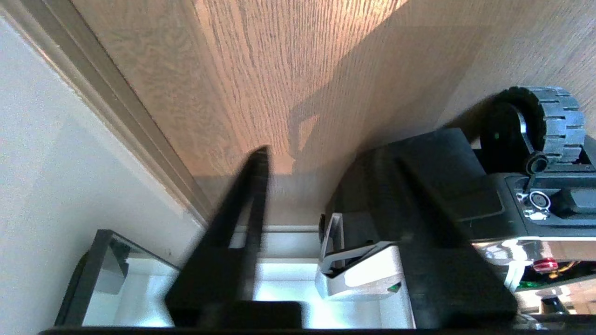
Say which is more distant from the camera: point (118, 26) or point (314, 94). Return JSON.
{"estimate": "point (314, 94)"}

Say which is more distant from the camera: point (180, 219) or point (155, 84). Return JSON.
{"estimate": "point (180, 219)"}

Say which is more distant from the camera: point (293, 201) or point (20, 23). Return JSON.
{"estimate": "point (293, 201)"}

More than 100 cm between the camera and point (143, 57)? Return JSON.
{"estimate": false}

Length of the straight line joining point (180, 219) and point (118, 26)? In centimeters, please. Return JSON.
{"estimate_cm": 43.6}

